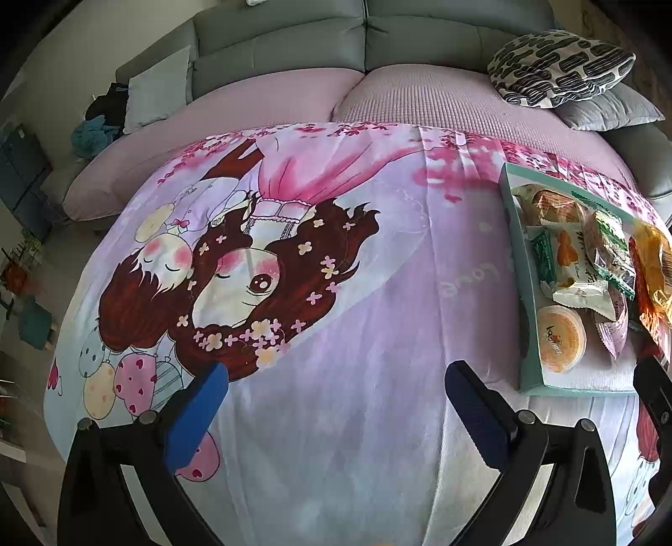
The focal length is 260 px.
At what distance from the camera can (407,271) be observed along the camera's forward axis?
194mm

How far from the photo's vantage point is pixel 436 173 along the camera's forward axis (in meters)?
0.251

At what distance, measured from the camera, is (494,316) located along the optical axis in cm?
16.4

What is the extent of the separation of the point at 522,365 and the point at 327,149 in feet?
1.032

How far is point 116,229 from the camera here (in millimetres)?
287

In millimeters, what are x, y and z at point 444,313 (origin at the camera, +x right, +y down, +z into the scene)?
(78, 17, 172)

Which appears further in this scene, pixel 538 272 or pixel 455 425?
pixel 538 272

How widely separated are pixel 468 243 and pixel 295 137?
0.932 feet

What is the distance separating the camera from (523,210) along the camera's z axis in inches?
7.76

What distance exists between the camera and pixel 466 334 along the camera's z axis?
16.2cm

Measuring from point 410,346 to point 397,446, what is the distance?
0.218ft

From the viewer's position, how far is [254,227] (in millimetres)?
242

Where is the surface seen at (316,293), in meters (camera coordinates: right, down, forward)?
(-0.014, 0.003, 0.196)

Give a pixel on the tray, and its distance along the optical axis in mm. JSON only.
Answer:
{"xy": [527, 336], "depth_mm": 137}

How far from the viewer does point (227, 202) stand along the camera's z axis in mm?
263

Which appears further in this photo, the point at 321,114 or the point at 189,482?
the point at 321,114

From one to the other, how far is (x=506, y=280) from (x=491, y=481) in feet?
0.499

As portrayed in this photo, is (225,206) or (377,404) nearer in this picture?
(377,404)
